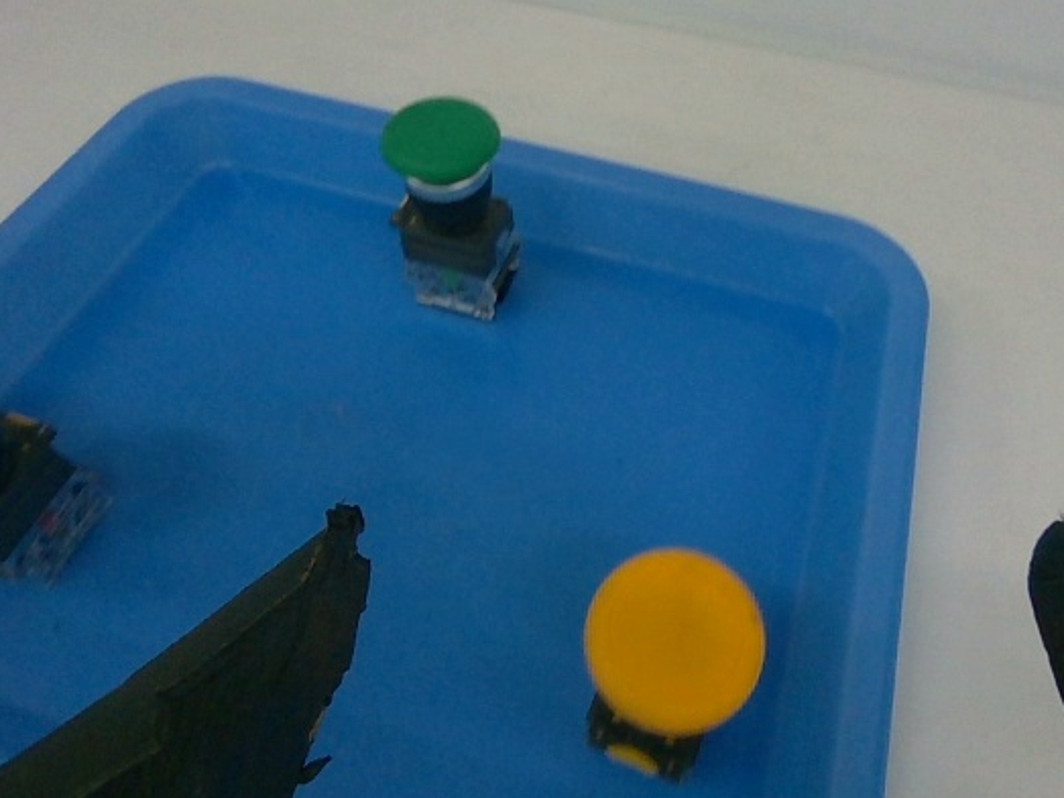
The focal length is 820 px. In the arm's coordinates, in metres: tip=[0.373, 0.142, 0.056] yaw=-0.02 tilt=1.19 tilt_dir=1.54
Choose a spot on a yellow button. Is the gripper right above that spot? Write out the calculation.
Yellow button: at (672, 656)
Where the gripper would land: (663, 729)
Gap right in the image ≈ 0.002 m
Gap up in the image ≈ 0.014 m
Image right, in the arm's axes = (cos(yaw), sin(yaw)) = (cos(-0.02), sin(-0.02)) = (1.000, -0.020)
Image up, in the arm's axes = (-sin(yaw), cos(yaw)) = (0.020, 1.000)
Move = gap right * image right + gap up * image up = 0.002 * (1.000, -0.020) + 0.014 * (0.020, 1.000) = (0.002, 0.014) m
Goal = tip + move = (0.373, 0.142) + (0.002, 0.014) = (0.375, 0.156) m
Distance to move = sqrt(0.002^2 + 0.014^2) = 0.014 m
Lined up (within 0.02 m)? 0.014 < 0.02, so yes
